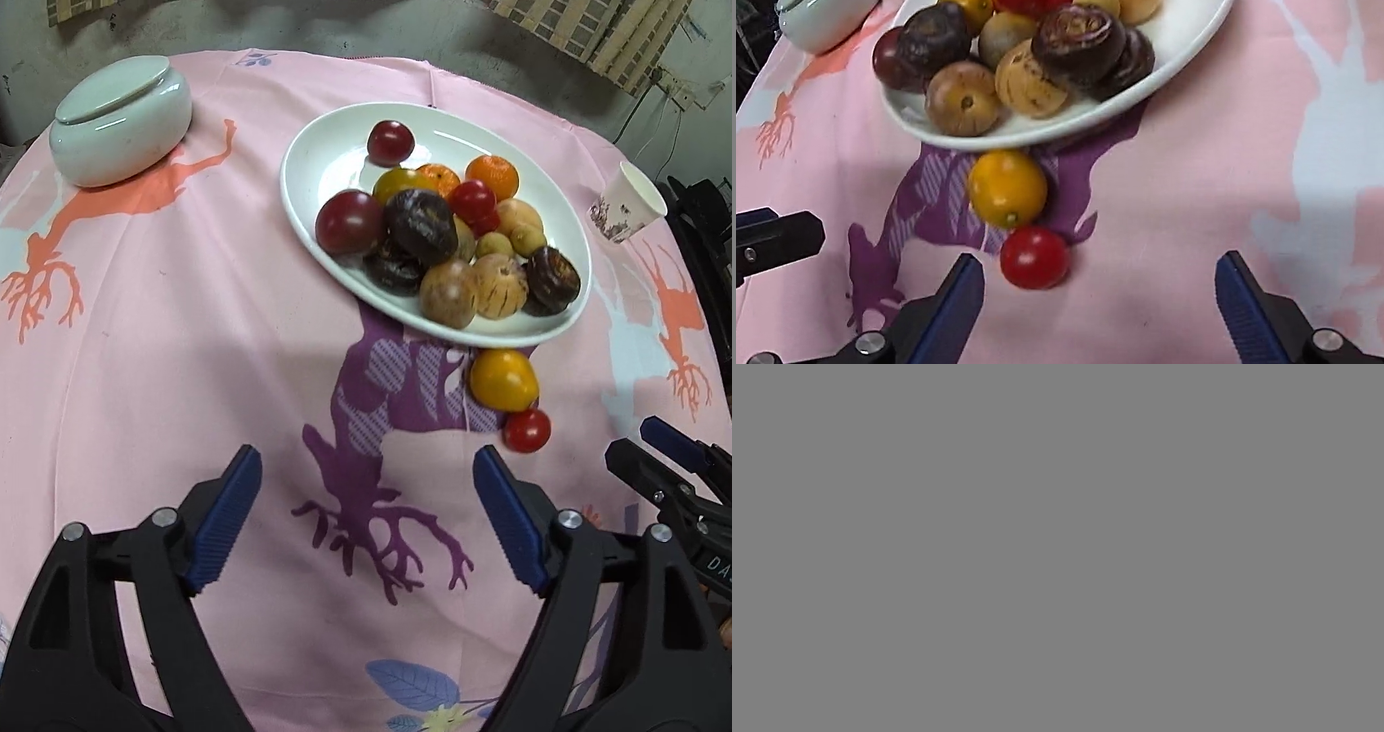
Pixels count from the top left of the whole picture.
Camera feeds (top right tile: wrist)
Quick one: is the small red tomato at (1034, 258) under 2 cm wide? no
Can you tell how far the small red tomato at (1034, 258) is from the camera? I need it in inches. Looks like 6.7 in.
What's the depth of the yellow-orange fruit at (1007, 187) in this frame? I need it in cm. It's roughly 17.9 cm from the lens.
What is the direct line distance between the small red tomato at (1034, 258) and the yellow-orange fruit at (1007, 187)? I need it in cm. Close to 3.3 cm.
